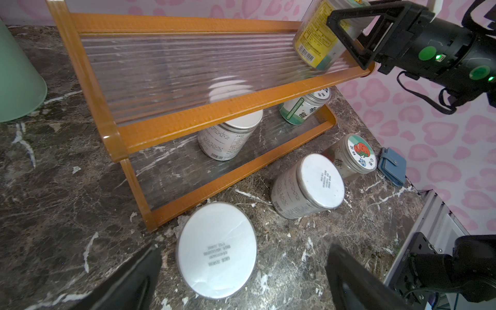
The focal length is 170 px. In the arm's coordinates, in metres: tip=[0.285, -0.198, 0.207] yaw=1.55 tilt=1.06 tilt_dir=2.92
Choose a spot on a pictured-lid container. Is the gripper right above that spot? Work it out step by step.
Pictured-lid container: pixel (316, 40)
Spot straight below the gripper: (209, 260)
Error right in the image ≈ 0.120 m
Error up in the image ≈ 0.275 m
Image right, in the arm's axes = (cos(yaw), sin(yaw)) = (cos(1.55), sin(1.55)) = (0.021, 1.000)
Image up, in the arm's axes = (-sin(yaw), cos(yaw)) = (-1.000, 0.021)
Move = error right × image right + error up × image up = 0.120 × (0.021, 1.000) + 0.275 × (-1.000, 0.021) = (-0.272, 0.126) m
Target = tip + move = (0.285, -0.198) + (-0.272, 0.126) = (0.013, -0.072) m
Length of the move = √((-0.272)² + 0.126²) = 0.300 m
Lined up (within 0.02 m)? 0.300 ≥ 0.02, so no
